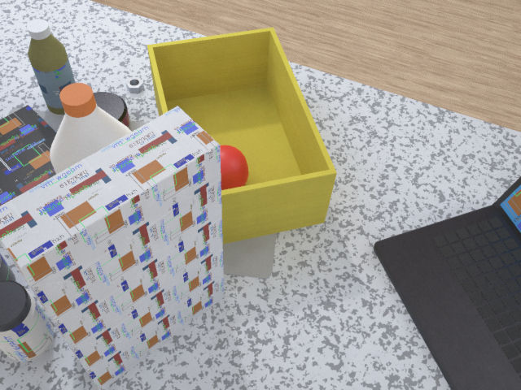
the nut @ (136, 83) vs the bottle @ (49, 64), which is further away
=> the nut
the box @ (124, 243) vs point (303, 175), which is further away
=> point (303, 175)
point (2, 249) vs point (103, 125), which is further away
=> point (2, 249)
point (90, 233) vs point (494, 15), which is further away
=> point (494, 15)
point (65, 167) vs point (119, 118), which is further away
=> point (119, 118)
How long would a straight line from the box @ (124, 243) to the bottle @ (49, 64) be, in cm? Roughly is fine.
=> 46 cm
